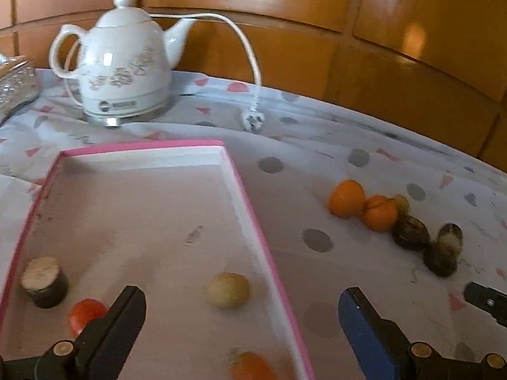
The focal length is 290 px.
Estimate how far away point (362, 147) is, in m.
0.42
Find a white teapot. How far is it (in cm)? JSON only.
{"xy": [123, 72], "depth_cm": 33.1}
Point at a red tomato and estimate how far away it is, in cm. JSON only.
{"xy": [84, 313], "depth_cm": 14.2}
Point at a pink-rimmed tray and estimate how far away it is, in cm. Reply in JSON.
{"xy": [271, 272], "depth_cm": 18.6}
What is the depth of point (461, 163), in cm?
45.9
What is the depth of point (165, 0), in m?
0.40
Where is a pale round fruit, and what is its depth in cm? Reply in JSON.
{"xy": [228, 289], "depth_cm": 18.0}
